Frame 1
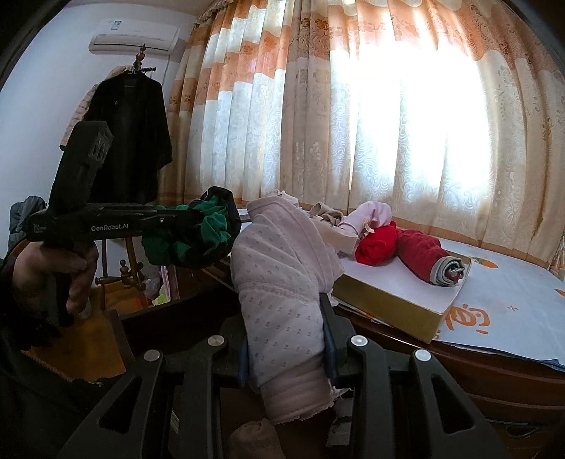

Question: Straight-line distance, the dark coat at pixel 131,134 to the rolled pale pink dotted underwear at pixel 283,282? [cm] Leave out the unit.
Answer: 135.3

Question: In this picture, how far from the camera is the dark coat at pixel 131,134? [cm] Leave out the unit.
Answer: 90.1

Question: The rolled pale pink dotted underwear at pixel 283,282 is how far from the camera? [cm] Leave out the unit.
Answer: 9.5

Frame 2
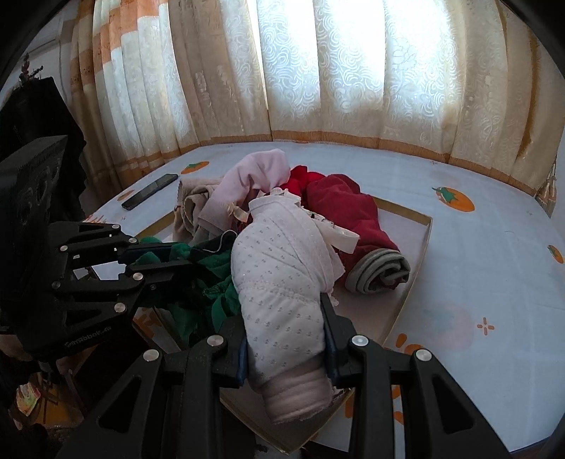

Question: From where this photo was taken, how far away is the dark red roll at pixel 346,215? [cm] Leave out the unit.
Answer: 19.4

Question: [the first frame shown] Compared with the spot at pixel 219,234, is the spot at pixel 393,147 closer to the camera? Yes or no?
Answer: No.

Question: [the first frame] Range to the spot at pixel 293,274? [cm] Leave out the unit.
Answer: 9.9

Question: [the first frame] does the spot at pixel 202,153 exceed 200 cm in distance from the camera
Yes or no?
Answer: No.

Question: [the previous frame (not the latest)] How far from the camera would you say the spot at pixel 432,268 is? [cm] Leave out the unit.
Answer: 24.2

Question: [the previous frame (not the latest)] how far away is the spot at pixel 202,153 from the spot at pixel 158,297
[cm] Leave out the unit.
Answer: 102.7

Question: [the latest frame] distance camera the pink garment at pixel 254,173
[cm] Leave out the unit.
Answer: 21.1

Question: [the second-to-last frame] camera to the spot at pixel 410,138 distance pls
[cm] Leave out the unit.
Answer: 55.0

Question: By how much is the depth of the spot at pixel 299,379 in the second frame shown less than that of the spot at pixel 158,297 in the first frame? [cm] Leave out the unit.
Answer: 122.6

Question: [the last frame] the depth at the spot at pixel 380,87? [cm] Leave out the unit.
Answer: 37.2

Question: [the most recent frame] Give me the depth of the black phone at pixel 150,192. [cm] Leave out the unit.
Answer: 44.5

